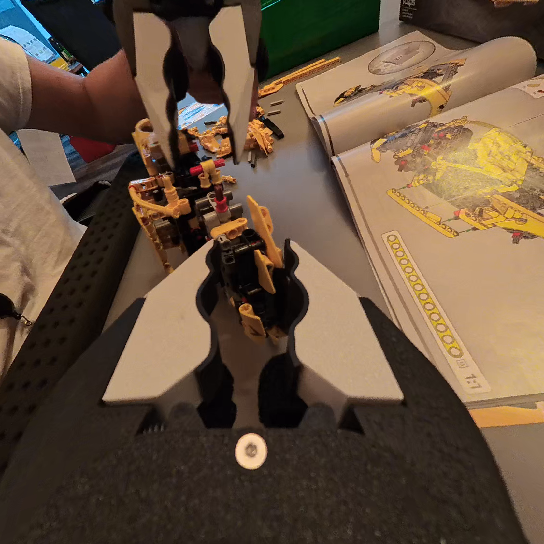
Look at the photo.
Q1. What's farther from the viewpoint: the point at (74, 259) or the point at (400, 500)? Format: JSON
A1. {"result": "point at (74, 259)"}

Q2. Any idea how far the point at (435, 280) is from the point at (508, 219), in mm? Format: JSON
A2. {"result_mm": 71}

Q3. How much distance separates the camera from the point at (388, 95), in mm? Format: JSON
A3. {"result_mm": 285}

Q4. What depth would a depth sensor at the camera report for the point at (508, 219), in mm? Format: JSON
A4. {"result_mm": 205}

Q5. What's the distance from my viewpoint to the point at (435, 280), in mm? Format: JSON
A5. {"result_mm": 198}

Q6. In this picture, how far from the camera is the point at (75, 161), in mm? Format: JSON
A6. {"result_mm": 3125}

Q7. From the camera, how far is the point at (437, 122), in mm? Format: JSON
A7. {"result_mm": 253}

